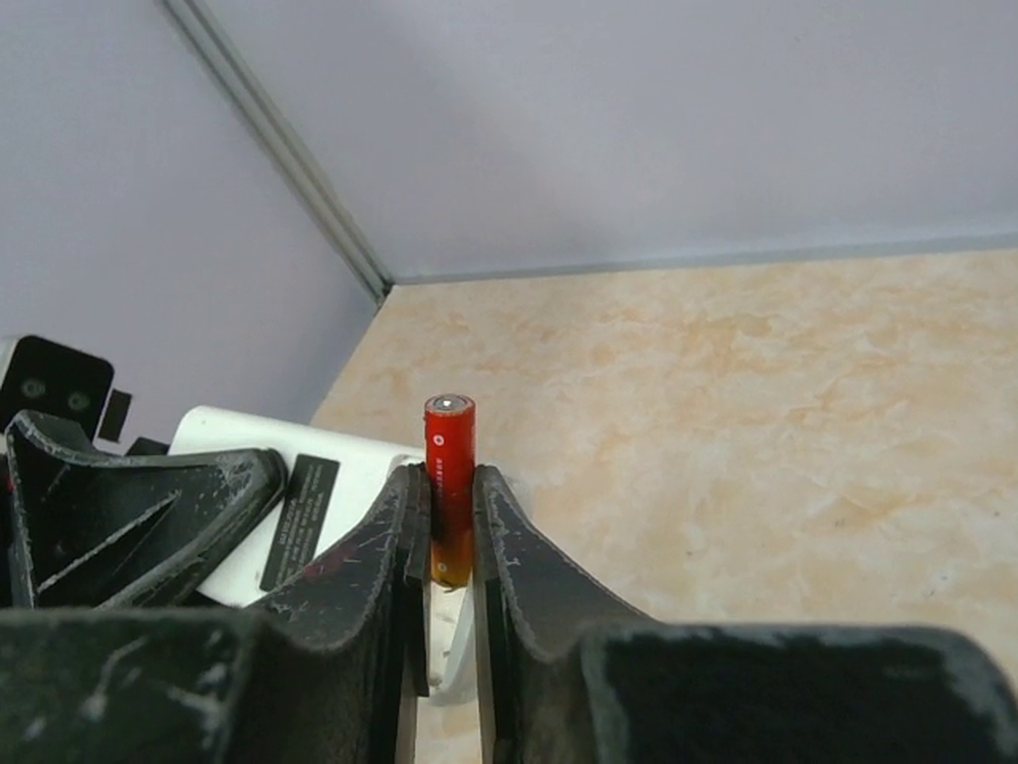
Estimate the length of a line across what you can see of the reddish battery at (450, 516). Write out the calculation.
Physical size ≈ 4.0 cm
Edge pixels: (450, 393), (450, 588)
Size in the image = 588 − 393 = 195 px
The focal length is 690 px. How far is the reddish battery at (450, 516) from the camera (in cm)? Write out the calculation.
Depth = focal length × physical size ÷ size in the image = 690 × 4.0 ÷ 195 = 14.2 cm
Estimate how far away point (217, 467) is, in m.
0.186
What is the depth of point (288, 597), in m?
0.080
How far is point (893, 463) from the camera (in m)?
0.468
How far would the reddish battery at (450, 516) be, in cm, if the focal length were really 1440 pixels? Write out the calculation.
Depth = focal length × physical size ÷ size in the image = 1440 × 4.0 ÷ 195 = 29.5 cm
